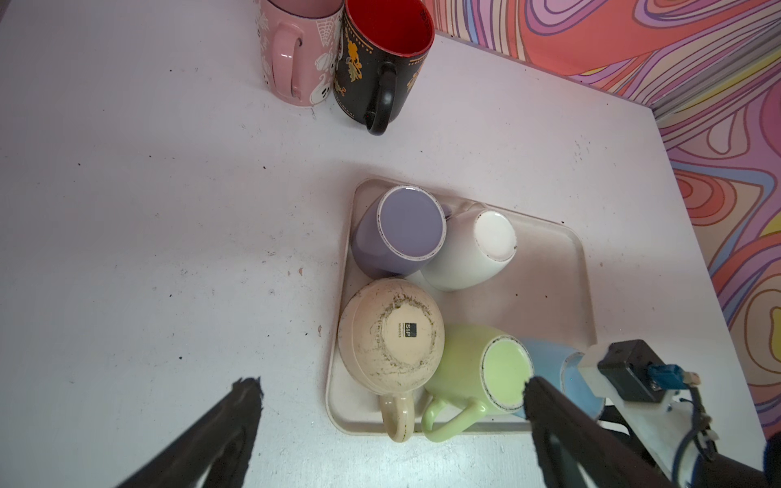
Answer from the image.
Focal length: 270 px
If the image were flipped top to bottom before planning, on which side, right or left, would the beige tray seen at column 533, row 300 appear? Right
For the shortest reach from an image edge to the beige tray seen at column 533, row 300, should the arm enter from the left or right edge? Right
